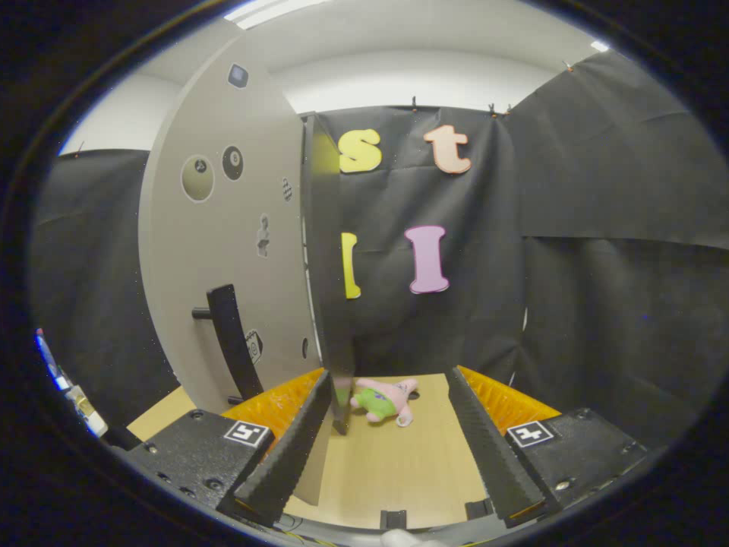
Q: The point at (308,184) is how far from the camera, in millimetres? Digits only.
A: 439
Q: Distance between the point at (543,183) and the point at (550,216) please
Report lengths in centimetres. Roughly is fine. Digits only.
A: 14
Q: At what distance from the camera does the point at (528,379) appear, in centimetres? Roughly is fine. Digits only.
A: 79
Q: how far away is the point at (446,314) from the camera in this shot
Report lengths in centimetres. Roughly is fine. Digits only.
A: 94
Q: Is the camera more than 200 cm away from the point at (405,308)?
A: no
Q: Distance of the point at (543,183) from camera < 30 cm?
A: no
